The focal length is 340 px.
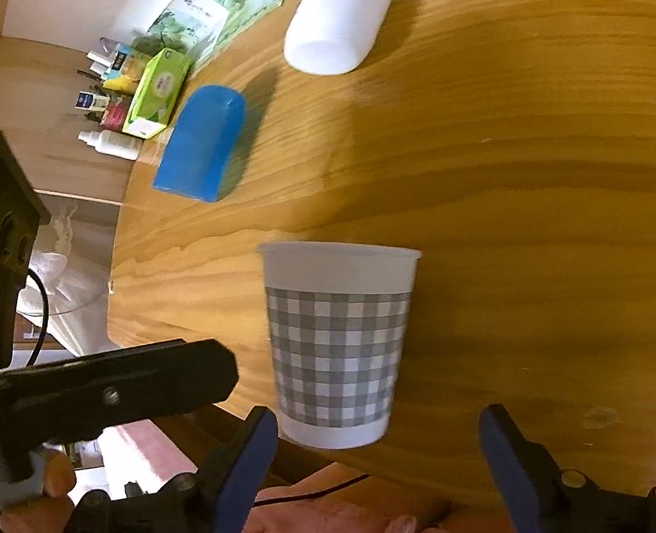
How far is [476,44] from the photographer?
0.16 m

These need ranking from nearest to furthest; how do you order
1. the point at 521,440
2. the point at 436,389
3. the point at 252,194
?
the point at 521,440 → the point at 436,389 → the point at 252,194

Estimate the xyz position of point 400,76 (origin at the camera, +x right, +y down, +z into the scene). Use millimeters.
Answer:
(40, -121, 191)

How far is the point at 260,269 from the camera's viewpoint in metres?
0.24

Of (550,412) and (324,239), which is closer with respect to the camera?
(550,412)

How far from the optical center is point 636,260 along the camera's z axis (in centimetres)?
9.9

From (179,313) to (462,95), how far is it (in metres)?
0.31

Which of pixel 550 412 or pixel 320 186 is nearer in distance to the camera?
pixel 550 412

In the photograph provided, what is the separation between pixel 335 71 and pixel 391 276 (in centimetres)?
17.0

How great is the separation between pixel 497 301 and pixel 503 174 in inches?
2.37

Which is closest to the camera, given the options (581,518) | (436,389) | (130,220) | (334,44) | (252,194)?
(581,518)

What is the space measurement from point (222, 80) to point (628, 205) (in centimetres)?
41.5

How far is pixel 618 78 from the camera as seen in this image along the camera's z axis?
0.11 metres

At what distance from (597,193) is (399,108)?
120 millimetres

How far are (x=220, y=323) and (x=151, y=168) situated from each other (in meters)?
0.34

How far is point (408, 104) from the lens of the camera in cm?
18.4

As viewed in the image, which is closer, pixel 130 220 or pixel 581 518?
pixel 581 518

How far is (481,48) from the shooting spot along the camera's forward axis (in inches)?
6.21

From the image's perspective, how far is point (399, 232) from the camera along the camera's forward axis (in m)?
0.17

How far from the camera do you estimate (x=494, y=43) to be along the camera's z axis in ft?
0.50

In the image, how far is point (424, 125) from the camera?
174 mm

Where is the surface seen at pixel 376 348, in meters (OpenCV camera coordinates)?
(0.018, 0.031, 0.127)

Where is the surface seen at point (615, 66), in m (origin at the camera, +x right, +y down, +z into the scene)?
(0.135, -0.111, 0.107)
